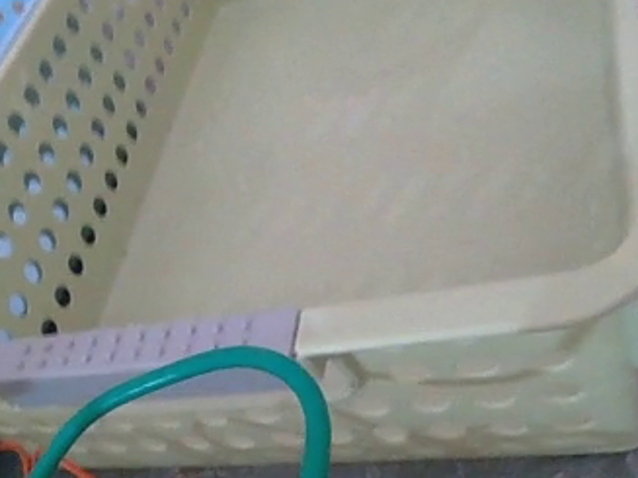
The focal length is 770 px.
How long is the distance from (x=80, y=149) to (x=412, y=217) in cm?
13.7

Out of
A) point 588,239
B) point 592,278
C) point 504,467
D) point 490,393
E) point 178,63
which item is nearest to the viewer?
point 592,278

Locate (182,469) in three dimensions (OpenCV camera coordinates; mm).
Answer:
(-43, 72, 235)

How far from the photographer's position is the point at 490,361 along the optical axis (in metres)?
0.152

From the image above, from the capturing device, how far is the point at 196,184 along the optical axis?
0.323m

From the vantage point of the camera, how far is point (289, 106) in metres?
0.332

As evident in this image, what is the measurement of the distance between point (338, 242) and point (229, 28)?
17.7 cm

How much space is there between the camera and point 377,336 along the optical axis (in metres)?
0.133

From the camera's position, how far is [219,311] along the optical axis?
10.58 inches

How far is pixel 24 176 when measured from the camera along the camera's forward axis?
27.3cm

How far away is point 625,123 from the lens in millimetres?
142

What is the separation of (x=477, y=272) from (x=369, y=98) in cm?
10.7

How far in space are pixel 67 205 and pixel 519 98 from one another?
172 mm

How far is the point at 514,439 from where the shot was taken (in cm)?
18.1

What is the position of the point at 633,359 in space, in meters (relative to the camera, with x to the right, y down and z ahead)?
(0.060, 0.023, 0.145)

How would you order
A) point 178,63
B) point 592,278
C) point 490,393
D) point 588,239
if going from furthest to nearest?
1. point 178,63
2. point 588,239
3. point 490,393
4. point 592,278

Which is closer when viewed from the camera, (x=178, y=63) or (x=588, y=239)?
(x=588, y=239)

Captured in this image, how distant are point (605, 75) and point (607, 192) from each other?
5.3 cm

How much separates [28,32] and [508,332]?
23.6 cm

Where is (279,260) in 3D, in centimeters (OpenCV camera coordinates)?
(-1.4, 0.8, 27.3)

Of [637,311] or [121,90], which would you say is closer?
[637,311]

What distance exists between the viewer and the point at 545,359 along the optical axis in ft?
0.489

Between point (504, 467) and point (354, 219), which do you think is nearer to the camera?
point (504, 467)
